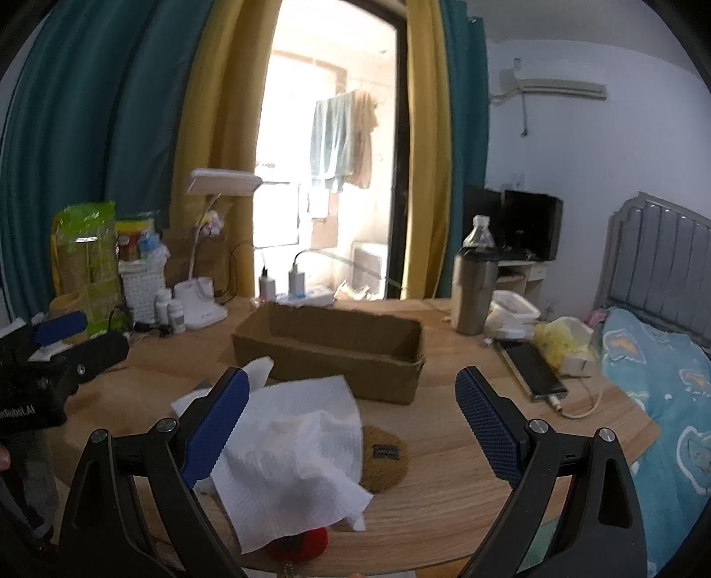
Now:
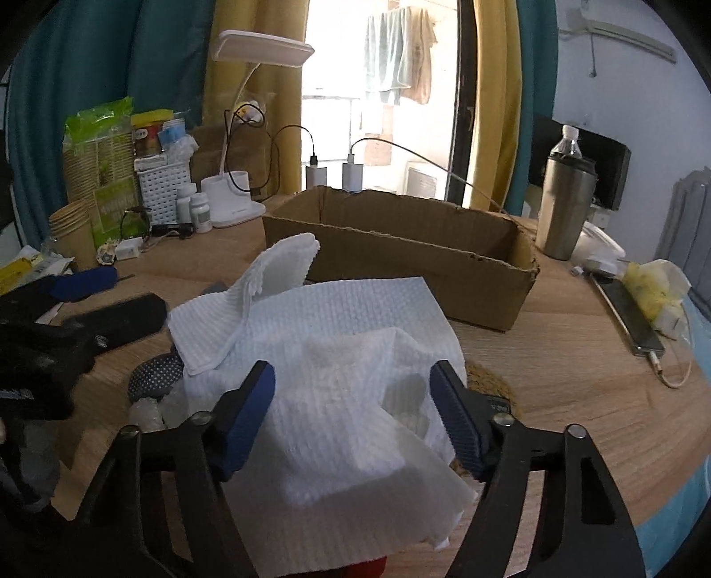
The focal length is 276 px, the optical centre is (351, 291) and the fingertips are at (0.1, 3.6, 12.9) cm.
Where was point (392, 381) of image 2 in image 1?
[320, 439]
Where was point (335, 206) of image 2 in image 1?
[282, 319]
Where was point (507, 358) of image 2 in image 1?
[408, 421]
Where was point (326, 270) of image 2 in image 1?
[278, 373]
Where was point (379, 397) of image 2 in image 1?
[313, 447]
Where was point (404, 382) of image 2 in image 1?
[327, 439]
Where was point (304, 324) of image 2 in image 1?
[267, 412]
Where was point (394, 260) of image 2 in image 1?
[323, 364]
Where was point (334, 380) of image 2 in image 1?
[287, 439]
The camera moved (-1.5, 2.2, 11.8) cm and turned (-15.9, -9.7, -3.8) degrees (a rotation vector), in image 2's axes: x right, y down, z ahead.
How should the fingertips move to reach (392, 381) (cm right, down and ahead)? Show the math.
In image 1: (320, 439)
Lens distortion: too large to triangulate
Depth ≈ 12.9 cm
Right of the camera ≈ 2.0 cm
Down from the camera ≈ 4.4 cm
Offset = (right, down, depth) - fingertips = (2.0, 4.4, 12.9) - (0.1, 3.6, 12.9) = (1.9, 0.8, 0.0) cm
Between the fingers? yes
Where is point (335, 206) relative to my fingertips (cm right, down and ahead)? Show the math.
In image 1: (282, 319)
Lens distortion: too large to triangulate
Depth ≈ 35.2 cm
Right of the camera ≈ -2.1 cm
Down from the camera ≈ -11.2 cm
Offset = (right, down, depth) - fingertips = (-2.1, -11.2, 35.2) - (0.1, 3.6, 12.9) = (-2.2, -14.8, 22.3) cm
Between the fingers? no
